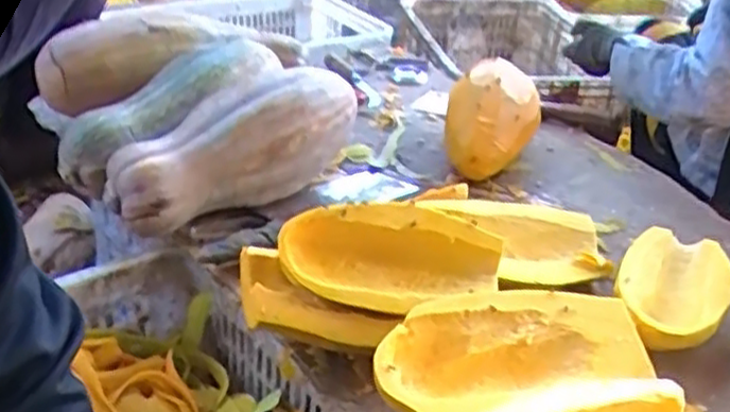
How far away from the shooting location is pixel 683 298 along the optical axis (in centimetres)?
72.5

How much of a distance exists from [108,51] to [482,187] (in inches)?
19.82

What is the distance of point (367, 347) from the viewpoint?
63.9cm

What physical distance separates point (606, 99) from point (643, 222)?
357mm

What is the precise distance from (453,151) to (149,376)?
0.481 metres

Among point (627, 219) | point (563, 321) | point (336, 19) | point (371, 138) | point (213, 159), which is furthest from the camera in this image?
point (336, 19)

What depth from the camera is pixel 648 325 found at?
0.680 m

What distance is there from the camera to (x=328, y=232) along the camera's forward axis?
26.76 inches

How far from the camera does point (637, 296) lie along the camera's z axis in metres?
0.737

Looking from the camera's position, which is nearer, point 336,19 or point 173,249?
point 173,249

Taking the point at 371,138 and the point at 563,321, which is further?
the point at 371,138

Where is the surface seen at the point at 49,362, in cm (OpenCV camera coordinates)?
(-13.4, 6.7, 32.8)

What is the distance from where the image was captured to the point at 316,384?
650 mm

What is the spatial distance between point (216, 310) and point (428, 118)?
0.448m

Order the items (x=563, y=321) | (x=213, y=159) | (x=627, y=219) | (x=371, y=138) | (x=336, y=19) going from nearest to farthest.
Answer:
1. (x=563, y=321)
2. (x=213, y=159)
3. (x=627, y=219)
4. (x=371, y=138)
5. (x=336, y=19)

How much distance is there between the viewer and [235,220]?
844mm

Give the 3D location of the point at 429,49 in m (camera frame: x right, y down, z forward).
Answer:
(0.113, -0.275, 1.357)

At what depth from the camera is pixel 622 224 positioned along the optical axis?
888 millimetres

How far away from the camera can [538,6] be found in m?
1.472

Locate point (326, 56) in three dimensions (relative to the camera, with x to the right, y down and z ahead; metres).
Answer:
(-0.065, -0.249, 1.291)

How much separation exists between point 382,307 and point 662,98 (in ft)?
2.504

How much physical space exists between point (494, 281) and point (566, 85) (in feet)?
2.382

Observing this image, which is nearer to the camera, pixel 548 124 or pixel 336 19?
pixel 548 124
